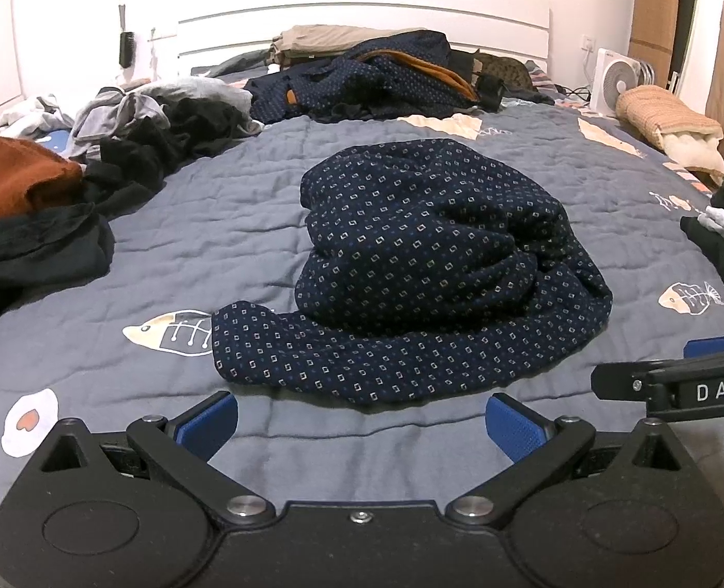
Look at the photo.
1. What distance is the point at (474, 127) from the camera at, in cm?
about 81.0 cm
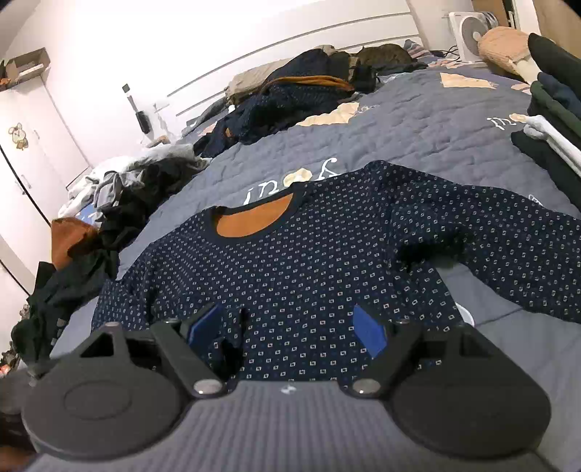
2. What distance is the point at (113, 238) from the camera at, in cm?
about 58.9 cm
